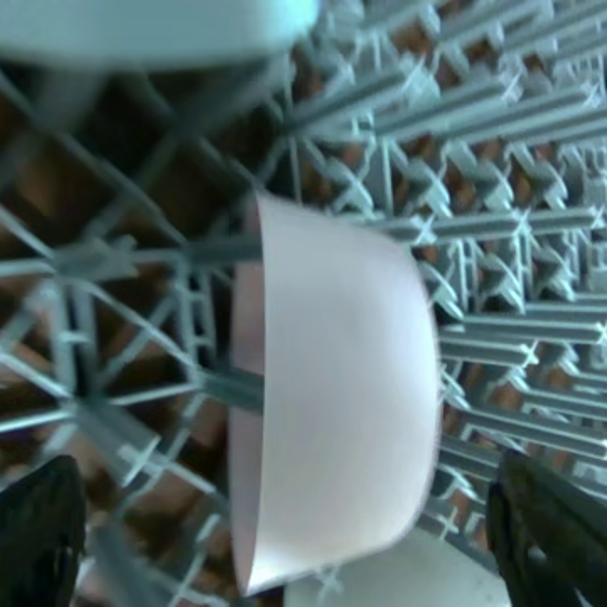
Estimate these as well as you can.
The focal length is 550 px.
> Estimate depth: the small pale cup located at (336, 390).
Approx. 131 millimetres
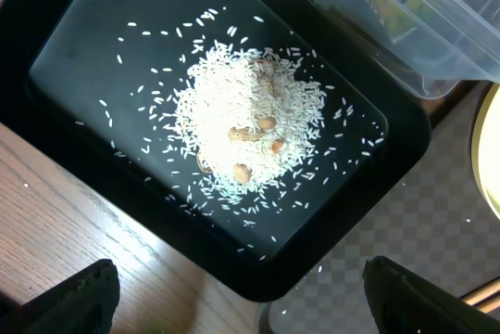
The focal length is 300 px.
> Estimate depth: the black tray located at (70, 74).
Approx. 229 millimetres
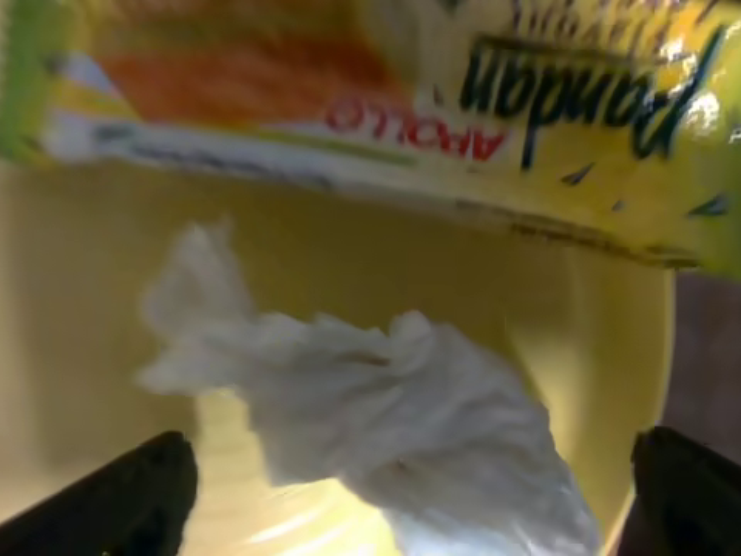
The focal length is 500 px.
> Estimate depth: the crumpled white paper located at (375, 405).
Approx. 83 millimetres
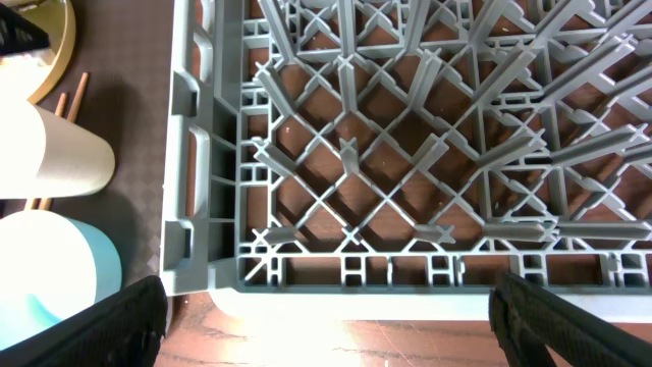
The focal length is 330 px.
> Estimate depth: the cup located at (51, 153).
Approx. 235 millimetres
